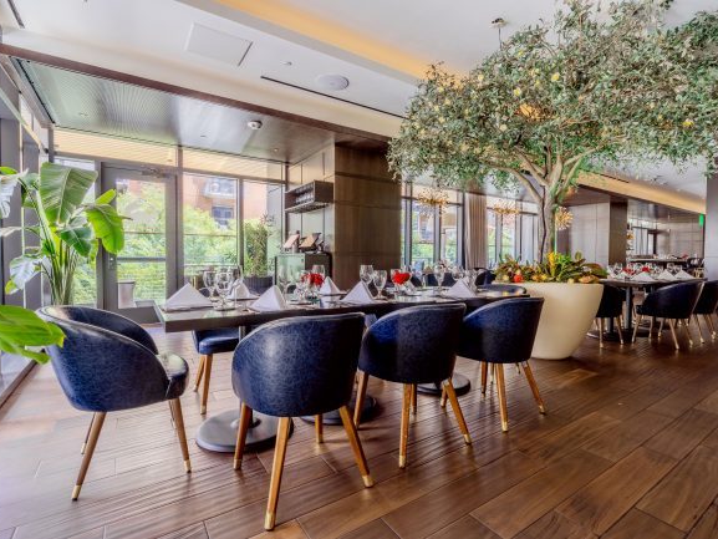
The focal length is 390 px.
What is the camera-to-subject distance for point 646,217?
1551cm

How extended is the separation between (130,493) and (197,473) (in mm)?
300

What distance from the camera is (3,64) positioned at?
3.69 m

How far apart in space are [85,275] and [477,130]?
6.04 metres

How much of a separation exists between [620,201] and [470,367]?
10428mm

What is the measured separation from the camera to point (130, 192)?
6.34m

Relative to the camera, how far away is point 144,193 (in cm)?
642

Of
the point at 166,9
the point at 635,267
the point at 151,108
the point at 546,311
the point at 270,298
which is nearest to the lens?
the point at 270,298

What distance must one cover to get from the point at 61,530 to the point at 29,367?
2.95m

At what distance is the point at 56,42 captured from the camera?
3824 millimetres

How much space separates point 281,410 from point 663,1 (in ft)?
14.2

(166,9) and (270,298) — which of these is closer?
(270,298)

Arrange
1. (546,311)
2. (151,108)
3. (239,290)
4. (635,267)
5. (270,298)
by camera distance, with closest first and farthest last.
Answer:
(270,298) → (239,290) → (546,311) → (151,108) → (635,267)

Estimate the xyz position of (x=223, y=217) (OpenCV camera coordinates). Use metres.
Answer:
(-2.45, -0.95, 7.09)

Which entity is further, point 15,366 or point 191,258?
point 191,258

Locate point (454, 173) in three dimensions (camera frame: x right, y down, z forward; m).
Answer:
(1.00, -1.00, 4.03)

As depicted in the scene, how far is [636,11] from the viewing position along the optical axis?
2.81m

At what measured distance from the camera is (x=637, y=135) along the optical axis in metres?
2.85

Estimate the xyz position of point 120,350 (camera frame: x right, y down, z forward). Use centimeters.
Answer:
(-108, 37, 178)

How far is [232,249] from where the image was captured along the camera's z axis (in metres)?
7.18

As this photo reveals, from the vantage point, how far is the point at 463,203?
1046 centimetres

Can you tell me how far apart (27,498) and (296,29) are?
13.8 feet
